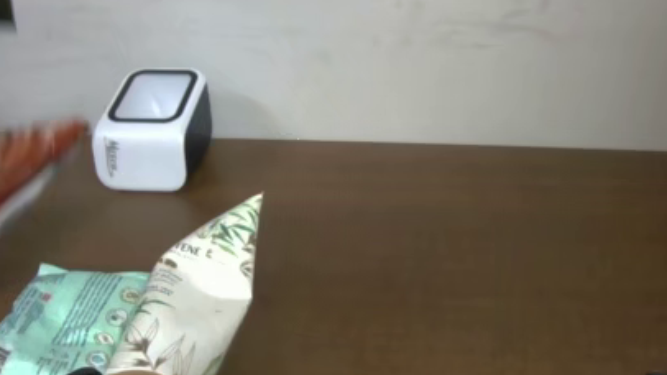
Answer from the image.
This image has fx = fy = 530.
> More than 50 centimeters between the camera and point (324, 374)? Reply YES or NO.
NO
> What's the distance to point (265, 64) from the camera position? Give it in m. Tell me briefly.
Point (265, 64) is at a depth of 0.610 meters.
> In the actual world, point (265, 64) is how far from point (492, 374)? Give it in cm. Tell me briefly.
As the crow flies, point (265, 64) to point (492, 374) is 42.4 centimeters.
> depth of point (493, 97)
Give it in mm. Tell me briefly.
Point (493, 97) is at a depth of 594 millimeters.
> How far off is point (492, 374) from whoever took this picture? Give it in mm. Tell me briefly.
Point (492, 374) lies at roughly 314 millimeters from the camera.
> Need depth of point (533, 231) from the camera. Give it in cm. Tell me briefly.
Along the camera's viewing axis, point (533, 231) is 45.3 centimeters out.
